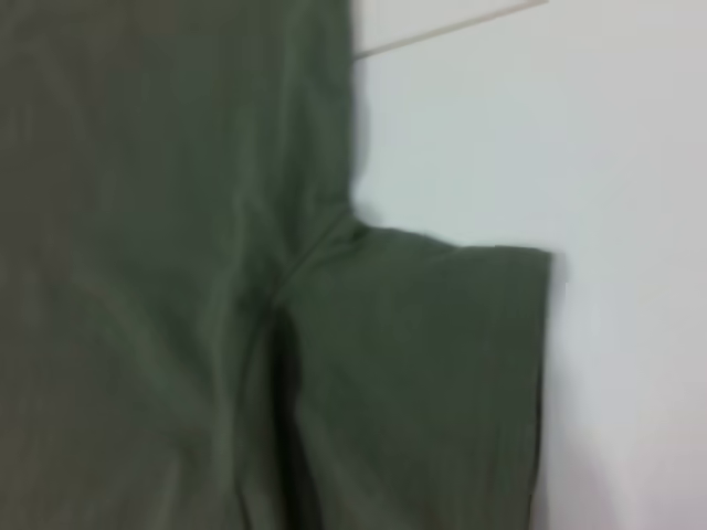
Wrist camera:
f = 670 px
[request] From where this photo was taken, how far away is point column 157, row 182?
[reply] Approximately 34.5 centimeters
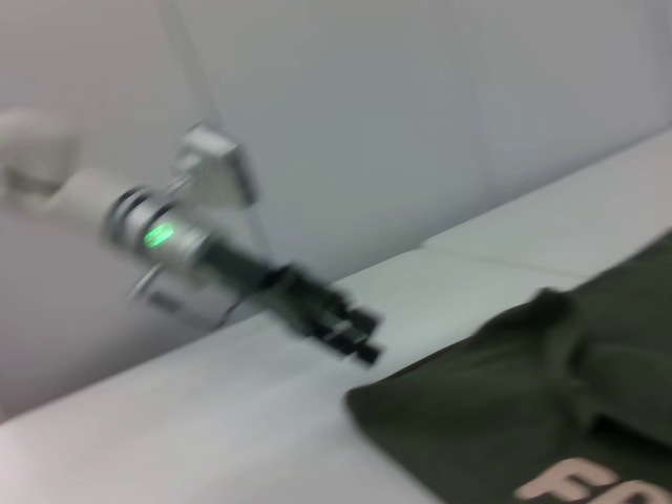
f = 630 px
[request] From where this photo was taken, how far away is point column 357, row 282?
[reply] Approximately 83.7 centimeters
